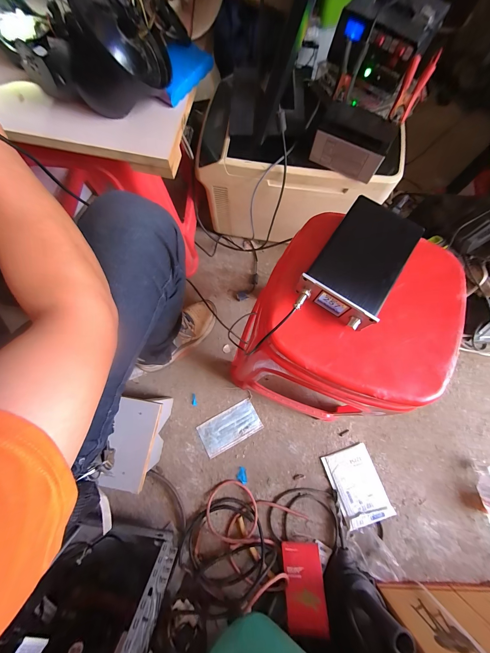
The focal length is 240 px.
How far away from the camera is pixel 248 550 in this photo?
595 millimetres

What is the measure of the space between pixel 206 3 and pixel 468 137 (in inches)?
40.09

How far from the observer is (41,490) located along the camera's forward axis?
14.3 centimetres

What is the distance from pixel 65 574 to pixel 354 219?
36.76 inches

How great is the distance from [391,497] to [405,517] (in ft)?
0.204

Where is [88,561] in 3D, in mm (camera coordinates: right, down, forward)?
(-375, 561, 563)

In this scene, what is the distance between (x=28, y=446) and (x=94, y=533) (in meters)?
0.644

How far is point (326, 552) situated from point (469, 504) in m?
0.417

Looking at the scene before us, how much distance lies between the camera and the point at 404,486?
0.645 meters

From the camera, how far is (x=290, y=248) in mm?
363

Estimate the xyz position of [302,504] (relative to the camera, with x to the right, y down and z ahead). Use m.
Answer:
(0.152, 0.470, 0.620)

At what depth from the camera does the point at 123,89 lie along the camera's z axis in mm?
319

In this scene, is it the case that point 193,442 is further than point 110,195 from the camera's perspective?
Yes

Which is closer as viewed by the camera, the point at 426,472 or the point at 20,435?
the point at 20,435

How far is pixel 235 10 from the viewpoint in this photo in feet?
2.150

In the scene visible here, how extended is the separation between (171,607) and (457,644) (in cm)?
56.6

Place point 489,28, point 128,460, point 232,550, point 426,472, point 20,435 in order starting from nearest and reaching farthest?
point 20,435, point 128,460, point 232,550, point 426,472, point 489,28

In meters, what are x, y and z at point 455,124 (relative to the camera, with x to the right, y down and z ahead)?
(0.782, -0.751, 0.873)

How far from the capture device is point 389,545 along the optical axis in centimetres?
60.4

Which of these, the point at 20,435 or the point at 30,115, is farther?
the point at 30,115

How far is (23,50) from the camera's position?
0.300m

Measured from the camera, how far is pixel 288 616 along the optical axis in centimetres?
53.1

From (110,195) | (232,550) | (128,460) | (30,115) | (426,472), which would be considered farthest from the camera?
(426,472)
